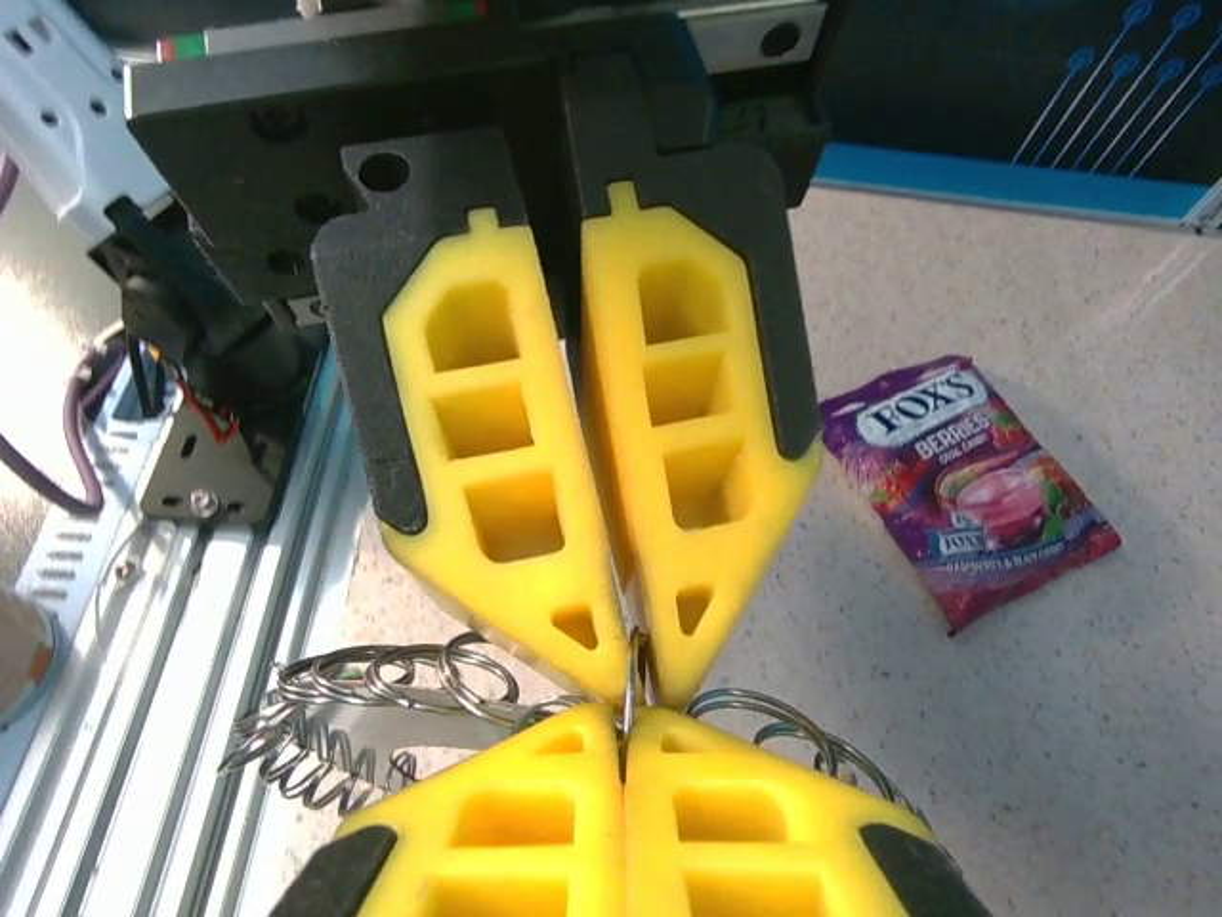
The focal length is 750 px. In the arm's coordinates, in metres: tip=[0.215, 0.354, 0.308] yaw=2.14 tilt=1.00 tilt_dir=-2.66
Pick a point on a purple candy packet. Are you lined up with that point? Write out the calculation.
Purple candy packet: at (965, 491)
Spot straight below the gripper: (542, 865)
Offset right in the image ≈ 0.238 m
Offset up in the image ≈ 0.193 m
Image right, in the arm's axes = (cos(yaw), sin(yaw)) = (cos(2.14), sin(2.14)) = (-0.539, 0.842)
Image up, in the arm's axes = (-sin(yaw), cos(yaw)) = (-0.842, -0.539)
Move = offset right × image right + offset up × image up = 0.238 × (-0.539, 0.842) + 0.193 × (-0.842, -0.539) = (-0.291, 0.096) m
New position = tip + move = (0.215, 0.354) + (-0.291, 0.096) = (-0.076, 0.450) m
Distance to move = √((-0.291)² + 0.096²) = 0.306 m
Lined up (within 0.02 m)? 0.306 ≥ 0.02, so no
